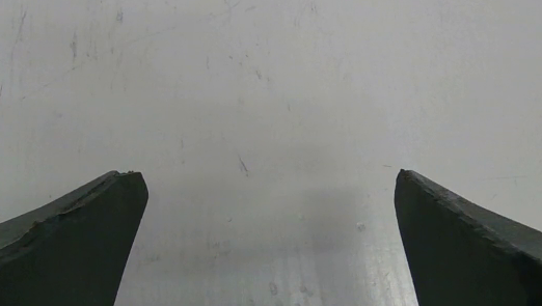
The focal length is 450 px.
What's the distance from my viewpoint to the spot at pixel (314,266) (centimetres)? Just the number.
17.8
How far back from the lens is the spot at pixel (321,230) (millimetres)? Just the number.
180
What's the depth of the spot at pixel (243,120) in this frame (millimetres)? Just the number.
190
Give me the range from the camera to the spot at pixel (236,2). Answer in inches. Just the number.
8.0
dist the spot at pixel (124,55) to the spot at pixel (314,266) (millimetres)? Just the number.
121
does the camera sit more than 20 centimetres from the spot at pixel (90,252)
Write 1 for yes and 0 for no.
0
